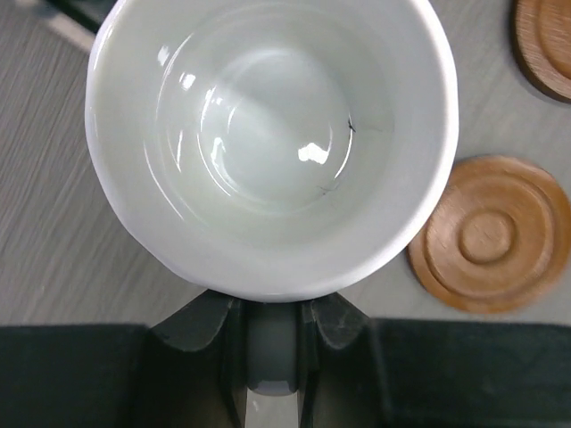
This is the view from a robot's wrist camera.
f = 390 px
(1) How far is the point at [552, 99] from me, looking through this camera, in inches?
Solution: 10.1 inches
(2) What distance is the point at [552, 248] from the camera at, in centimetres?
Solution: 26.2 centimetres
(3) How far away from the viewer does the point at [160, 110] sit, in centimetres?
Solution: 11.2 centimetres
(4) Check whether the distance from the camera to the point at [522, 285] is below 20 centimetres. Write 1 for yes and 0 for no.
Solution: 0
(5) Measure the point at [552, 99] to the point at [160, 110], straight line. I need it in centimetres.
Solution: 26.2 centimetres
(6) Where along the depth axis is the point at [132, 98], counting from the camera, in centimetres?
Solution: 10.2 centimetres
